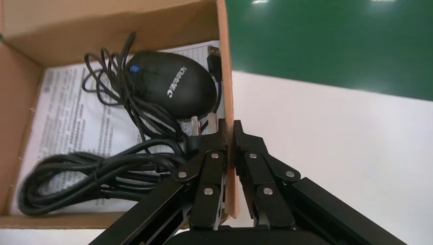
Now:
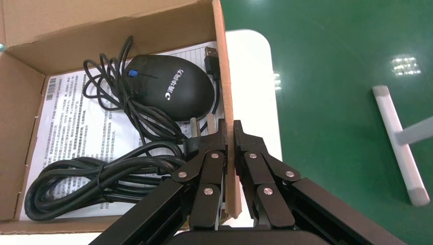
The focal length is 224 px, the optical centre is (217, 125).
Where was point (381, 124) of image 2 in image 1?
out of view
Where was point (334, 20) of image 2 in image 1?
out of view
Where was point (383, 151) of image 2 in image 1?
out of view
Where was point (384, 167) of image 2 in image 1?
out of view
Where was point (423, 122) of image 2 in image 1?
out of view
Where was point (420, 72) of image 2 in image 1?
out of view
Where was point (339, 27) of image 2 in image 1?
out of view
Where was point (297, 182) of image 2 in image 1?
on the gripper
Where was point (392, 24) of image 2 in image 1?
out of view
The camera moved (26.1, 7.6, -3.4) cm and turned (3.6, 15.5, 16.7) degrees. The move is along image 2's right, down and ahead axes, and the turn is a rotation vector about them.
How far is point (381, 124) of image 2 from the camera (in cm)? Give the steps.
In image 1: out of view, so can't triangulate
Depth by eye ≈ 101.3 cm
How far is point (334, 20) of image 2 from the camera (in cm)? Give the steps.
In image 1: out of view, so can't triangulate
Depth by eye ≈ 118.4 cm
